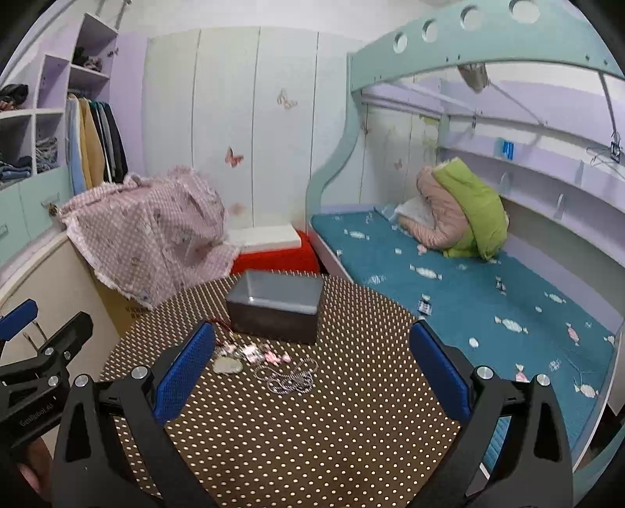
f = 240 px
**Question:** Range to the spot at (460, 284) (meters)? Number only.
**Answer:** 0.99

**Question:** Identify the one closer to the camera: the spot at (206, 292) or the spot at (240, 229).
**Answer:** spot at (206, 292)

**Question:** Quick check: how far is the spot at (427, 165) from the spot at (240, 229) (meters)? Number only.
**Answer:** 1.59

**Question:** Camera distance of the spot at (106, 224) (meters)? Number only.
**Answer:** 0.68

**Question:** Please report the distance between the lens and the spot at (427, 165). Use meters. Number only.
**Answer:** 1.79

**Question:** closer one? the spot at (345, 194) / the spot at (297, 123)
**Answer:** spot at (297, 123)

